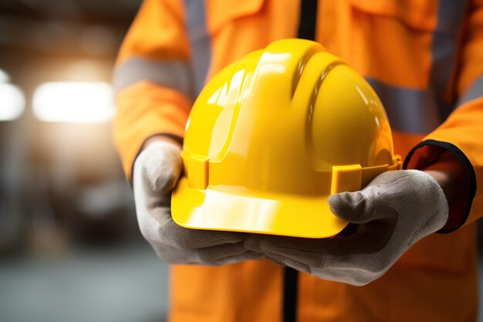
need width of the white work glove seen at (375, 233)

about 9.0 cm

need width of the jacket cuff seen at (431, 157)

about 10.0 cm

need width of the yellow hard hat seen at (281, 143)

about 21.0 cm

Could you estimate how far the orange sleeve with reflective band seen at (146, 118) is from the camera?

about 91.0 cm

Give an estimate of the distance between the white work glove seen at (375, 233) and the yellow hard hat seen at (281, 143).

about 13.5 cm

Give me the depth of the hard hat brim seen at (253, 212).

about 70.6 cm

